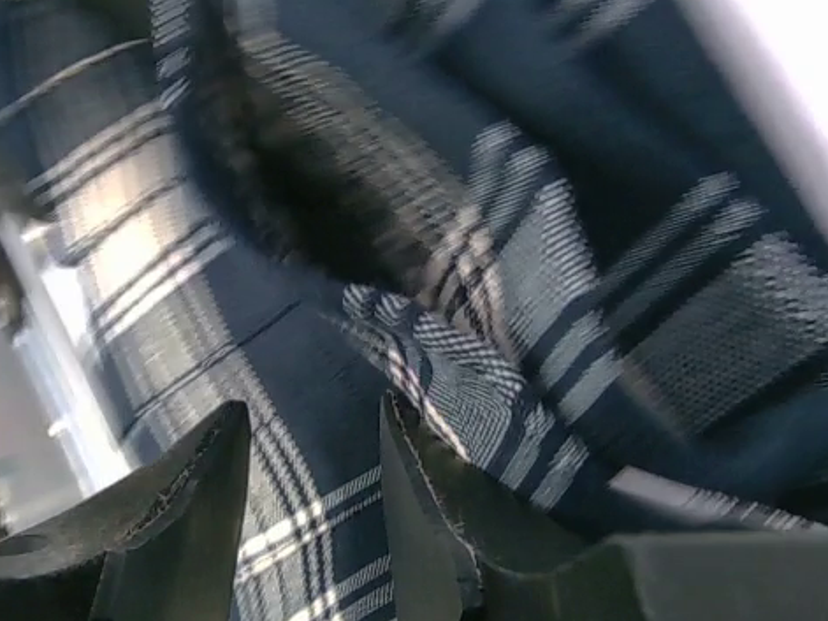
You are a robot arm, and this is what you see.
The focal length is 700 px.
(1) What's the distance to the cloth @ 424,150 from the camera position? Use centimeters. Leave out the unit.
Solution: 13.4
(2) The cloth @ 424,150 is on the left or the right of the end effector?
Solution: right
